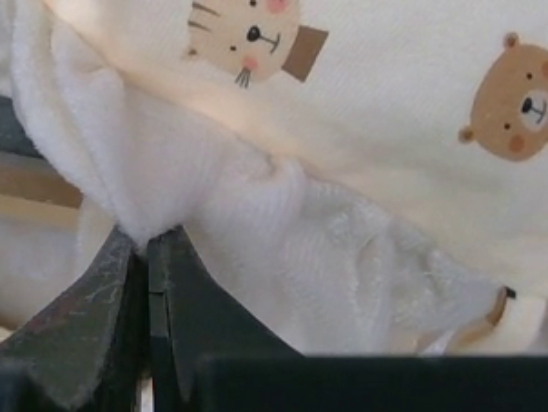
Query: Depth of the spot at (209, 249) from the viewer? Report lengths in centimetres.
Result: 15.4 cm
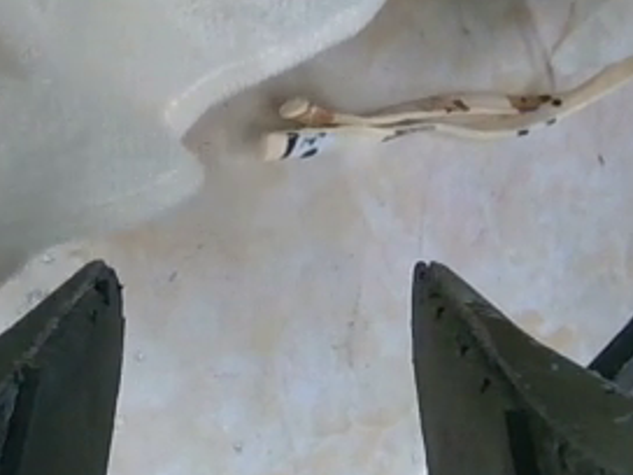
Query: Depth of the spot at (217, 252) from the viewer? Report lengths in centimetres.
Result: 31.7 cm
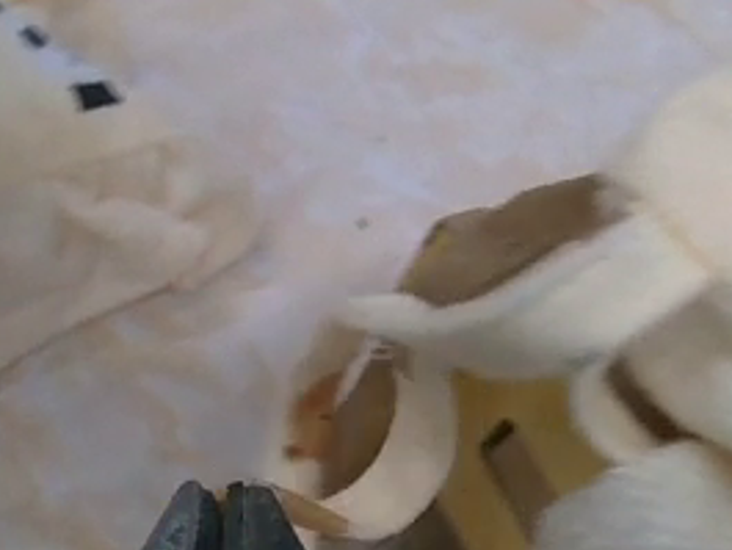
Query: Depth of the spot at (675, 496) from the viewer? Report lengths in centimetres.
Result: 11.4 cm
